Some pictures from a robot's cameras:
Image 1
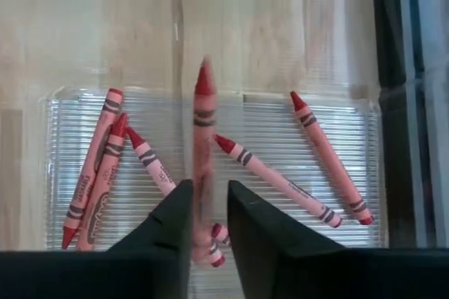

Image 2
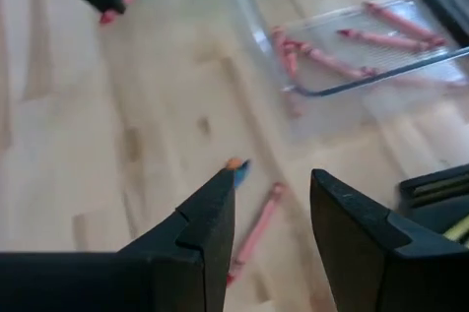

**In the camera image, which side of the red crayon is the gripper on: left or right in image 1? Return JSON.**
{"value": "left"}

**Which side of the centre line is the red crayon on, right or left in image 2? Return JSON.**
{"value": "right"}

